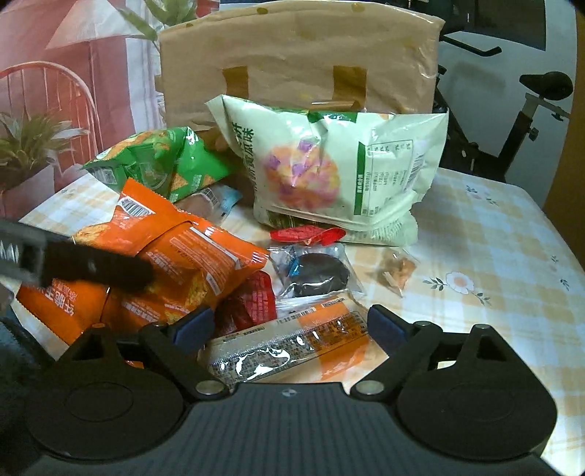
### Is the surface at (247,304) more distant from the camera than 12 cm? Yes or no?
yes

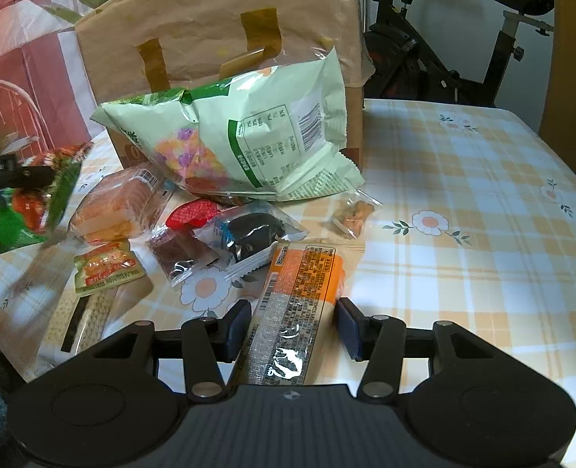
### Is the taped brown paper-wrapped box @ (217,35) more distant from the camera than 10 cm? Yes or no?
yes

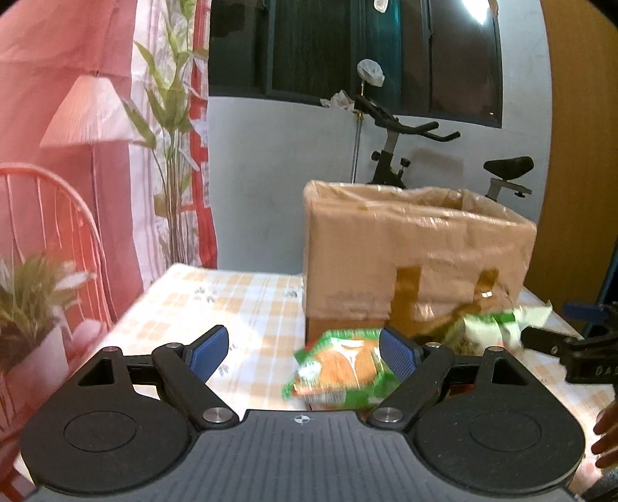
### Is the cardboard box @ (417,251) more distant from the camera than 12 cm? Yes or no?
yes

